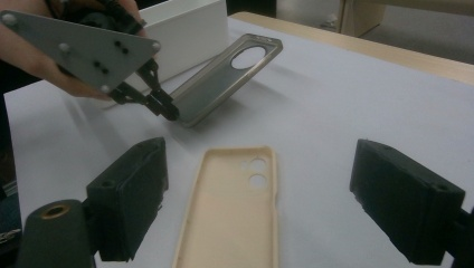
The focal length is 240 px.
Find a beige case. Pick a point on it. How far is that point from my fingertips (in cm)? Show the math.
Where the fingertips would meet: pixel (255, 148), depth ≈ 11.2 cm
Beige case: pixel (229, 231), depth ≈ 21.1 cm
Ahead = object depth - fingertip depth = 21.1 - 11.2 = 9.9 cm
Right of the fingertips ≈ -1.5 cm
Down from the fingertips ≈ 7.9 cm
Distance = √(ahead² + right² + down²) = √(9.9² + (-1.5)² + 7.9²) = 12.8 cm
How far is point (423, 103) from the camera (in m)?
0.296
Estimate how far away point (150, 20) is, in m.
0.438
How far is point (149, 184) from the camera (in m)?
0.079
